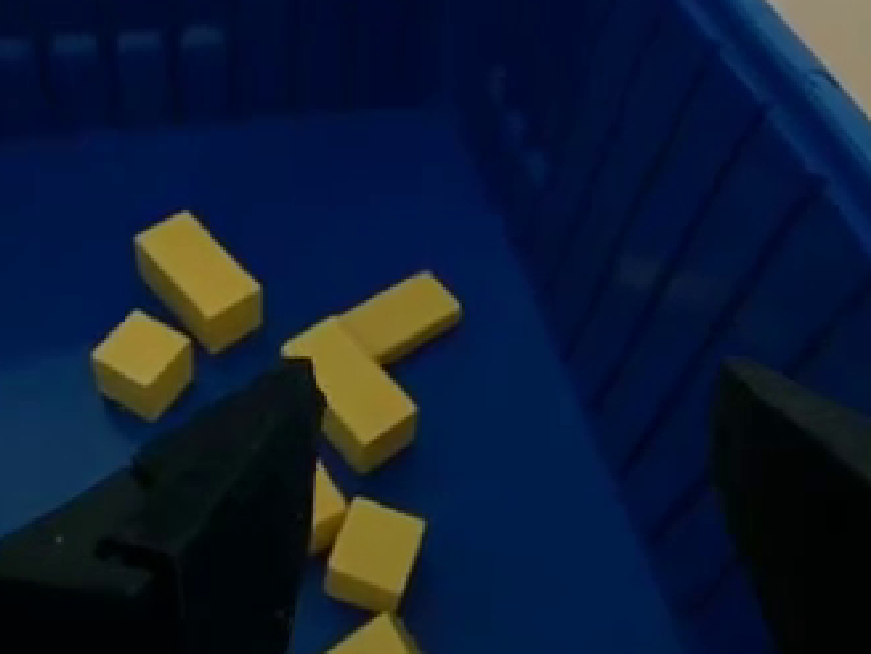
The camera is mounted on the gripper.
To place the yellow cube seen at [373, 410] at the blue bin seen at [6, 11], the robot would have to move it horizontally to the left in the image.
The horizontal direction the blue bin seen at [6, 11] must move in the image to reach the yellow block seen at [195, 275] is right.
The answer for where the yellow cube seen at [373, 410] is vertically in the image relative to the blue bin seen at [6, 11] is down.
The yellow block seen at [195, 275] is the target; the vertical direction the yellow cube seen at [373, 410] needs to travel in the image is up.
